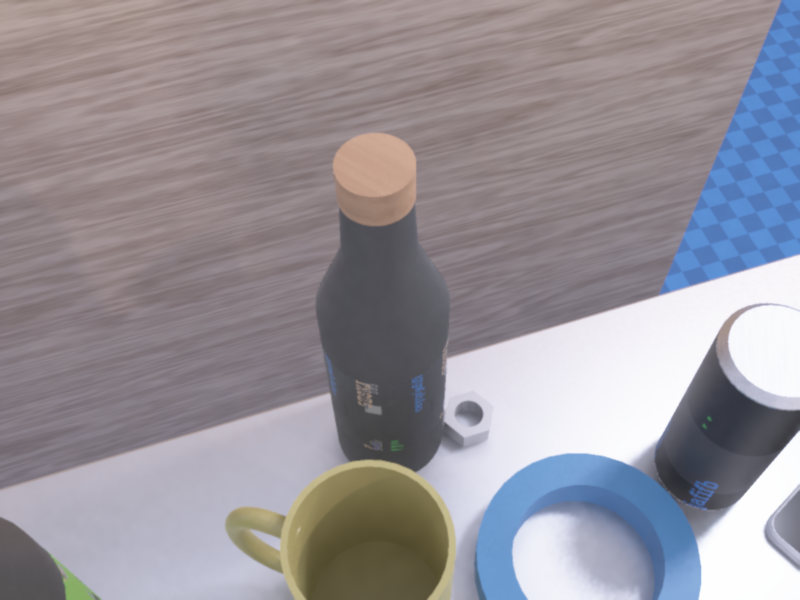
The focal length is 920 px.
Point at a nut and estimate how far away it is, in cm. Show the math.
Position in the image: (471, 405)
Edge pixels: (463, 446), (473, 390)
Apparent span = √((473 − 463)² + (446 − 390)²) = 57 px
True span ≈ 3.2 cm
Depth = focal length × true span / apparent span = 920 × 3.2 / 57 = 51.6 cm
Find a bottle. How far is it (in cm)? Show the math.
Position in the image: (383, 311)
Edge pixels: (316, 299), (449, 305)
Apparent span = √((449 − 316)² + (305 − 299)²) = 133 px
True span ≈ 5.8 cm
Depth = focal length × true span / apparent span = 920 × 5.8 / 133 = 40.1 cm
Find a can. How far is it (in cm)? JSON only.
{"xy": [735, 409], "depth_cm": 40.5}
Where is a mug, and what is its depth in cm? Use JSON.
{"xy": [357, 536], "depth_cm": 47.7}
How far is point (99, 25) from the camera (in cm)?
55.3
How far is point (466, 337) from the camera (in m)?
1.033
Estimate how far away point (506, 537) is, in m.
0.469
